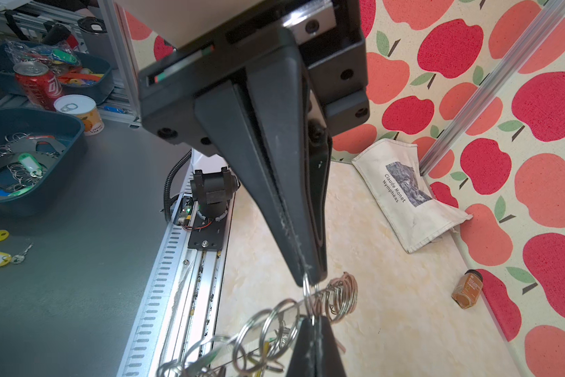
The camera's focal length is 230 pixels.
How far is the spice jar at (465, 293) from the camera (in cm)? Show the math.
Actual size ≈ 10.8 cm
Opposite edges: (459, 305), (478, 272)
Size in pixels = sqrt((478 - 459)^2 + (305 - 272)^2) = 38 px
Depth = focal length * actual size / size in pixels = 230 * 10.8 / 38 = 65.4 cm
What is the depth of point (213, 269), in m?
0.496
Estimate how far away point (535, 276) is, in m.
0.587
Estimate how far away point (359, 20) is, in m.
0.096
